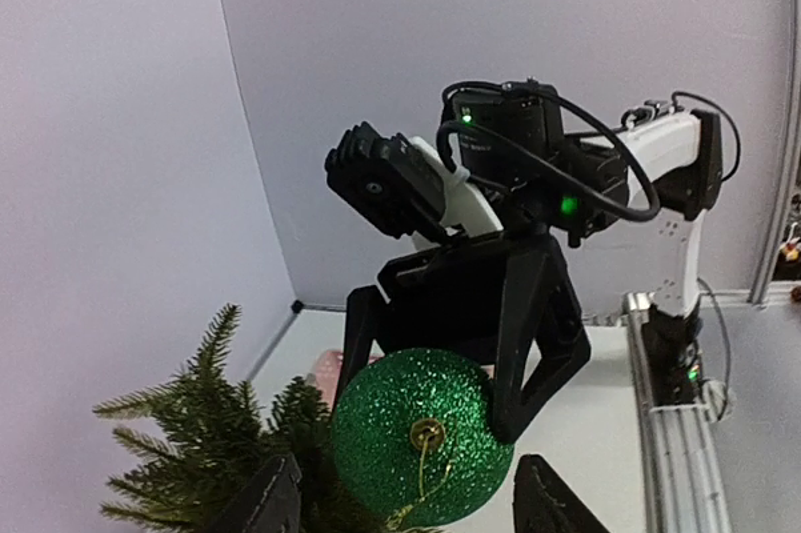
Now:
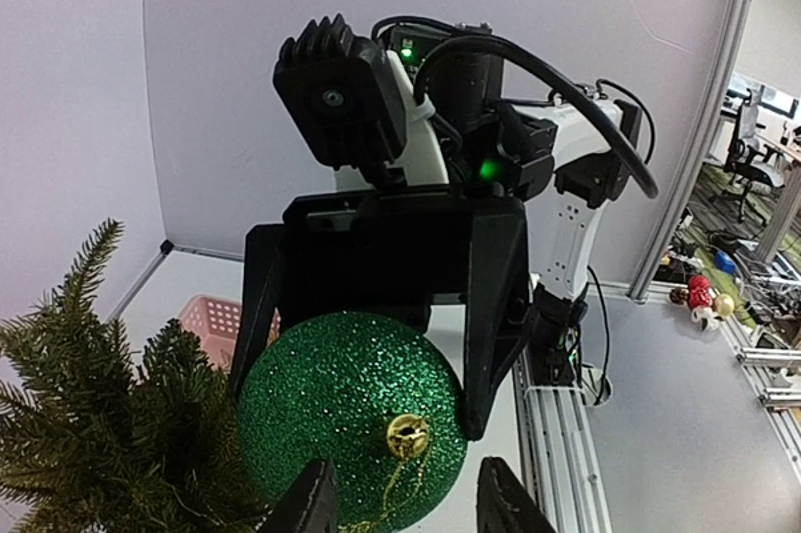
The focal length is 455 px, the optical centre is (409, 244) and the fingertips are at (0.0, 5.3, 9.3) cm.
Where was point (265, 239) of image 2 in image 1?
[360, 299]
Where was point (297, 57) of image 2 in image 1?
[336, 165]
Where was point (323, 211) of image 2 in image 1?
[409, 269]
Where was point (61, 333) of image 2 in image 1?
[198, 396]
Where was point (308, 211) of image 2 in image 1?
[397, 271]
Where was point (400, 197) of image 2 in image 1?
[462, 249]
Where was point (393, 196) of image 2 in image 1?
[457, 249]
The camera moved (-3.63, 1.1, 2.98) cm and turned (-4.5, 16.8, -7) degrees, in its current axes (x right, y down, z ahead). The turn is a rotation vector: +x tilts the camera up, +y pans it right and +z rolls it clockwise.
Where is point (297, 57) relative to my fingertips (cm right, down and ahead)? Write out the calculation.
In image 1: (336, 165)
Lens distortion: too large to triangulate
Depth: about 13.0 cm
Right of the camera: about -3.5 cm
Down from the camera: about -5.8 cm
From the fingertips = (right, down, depth) - fingertips = (-3.5, -5.8, 13.0) - (0.0, 5.3, 9.3) = (-3.5, -11.1, 3.7) cm
Between the fingers? no
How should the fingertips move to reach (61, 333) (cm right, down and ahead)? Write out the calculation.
In image 1: (198, 396)
Lens distortion: too large to triangulate
Depth: about 19.3 cm
Right of the camera: about -18.8 cm
Down from the camera: about 4.8 cm
From the fingertips = (right, down, depth) - fingertips = (-18.8, 4.8, 19.3) - (0.0, 5.3, 9.3) = (-18.8, -0.5, 10.0) cm
Between the fingers? no
